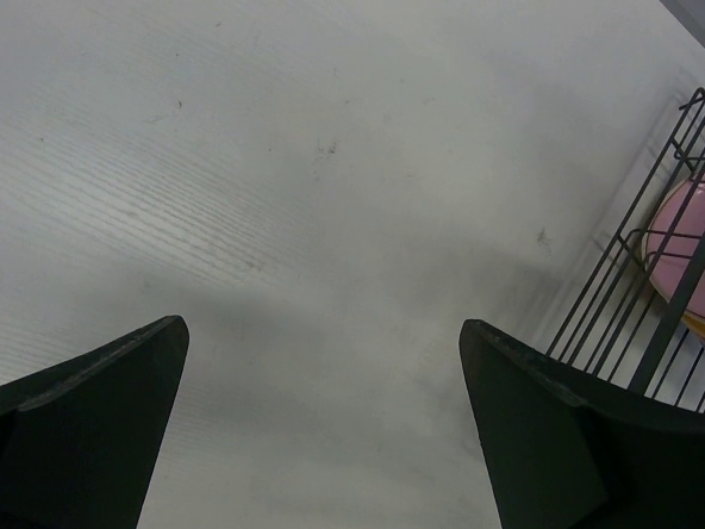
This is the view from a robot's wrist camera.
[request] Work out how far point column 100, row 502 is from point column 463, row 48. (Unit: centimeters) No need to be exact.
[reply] about 35 cm
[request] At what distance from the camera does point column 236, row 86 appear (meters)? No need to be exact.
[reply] about 0.28 m
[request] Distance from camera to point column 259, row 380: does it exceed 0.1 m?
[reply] yes
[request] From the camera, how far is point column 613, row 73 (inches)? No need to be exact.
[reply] about 16 in
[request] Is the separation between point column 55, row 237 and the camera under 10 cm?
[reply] no
